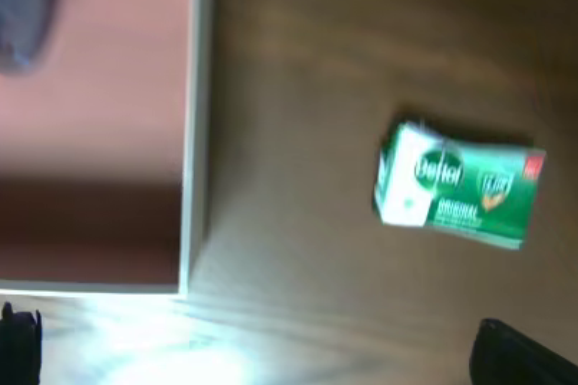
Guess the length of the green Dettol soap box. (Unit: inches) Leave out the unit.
3.5
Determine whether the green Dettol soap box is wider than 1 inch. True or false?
true
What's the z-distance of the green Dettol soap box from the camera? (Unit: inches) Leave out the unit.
10.2
